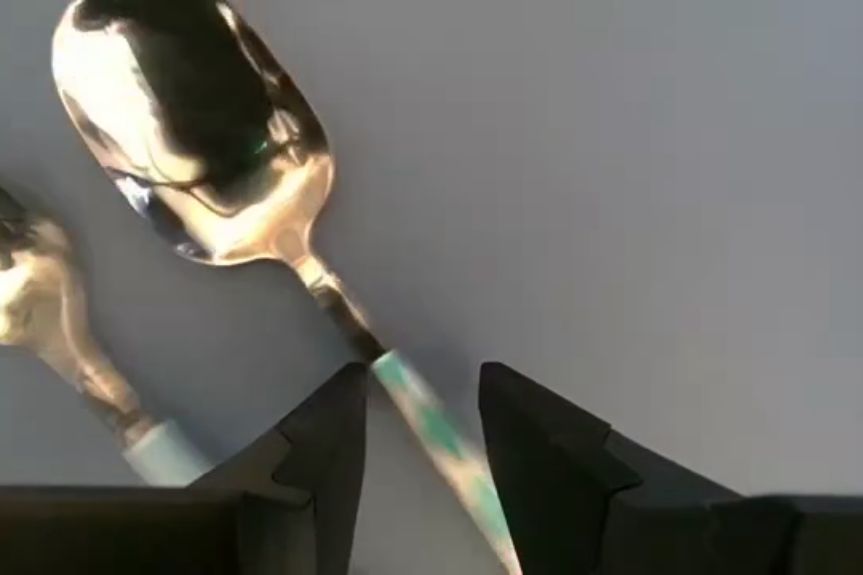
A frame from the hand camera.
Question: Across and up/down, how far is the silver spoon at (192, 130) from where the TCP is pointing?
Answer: left 4.1 cm, up 5.1 cm

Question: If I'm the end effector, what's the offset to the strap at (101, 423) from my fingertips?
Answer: no strap in view

